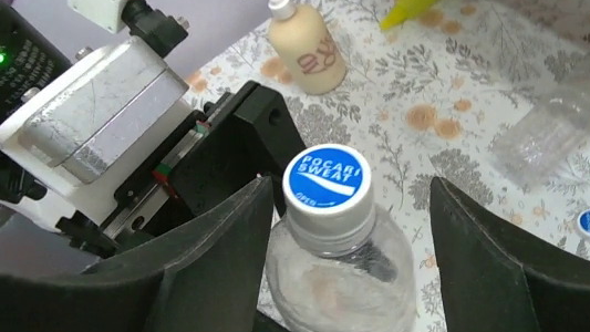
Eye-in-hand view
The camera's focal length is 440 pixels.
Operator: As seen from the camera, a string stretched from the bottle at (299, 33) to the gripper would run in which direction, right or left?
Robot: Right.
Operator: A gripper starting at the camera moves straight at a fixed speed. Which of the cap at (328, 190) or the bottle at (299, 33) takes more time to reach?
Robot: The bottle.
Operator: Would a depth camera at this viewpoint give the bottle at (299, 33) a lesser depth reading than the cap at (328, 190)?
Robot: No.
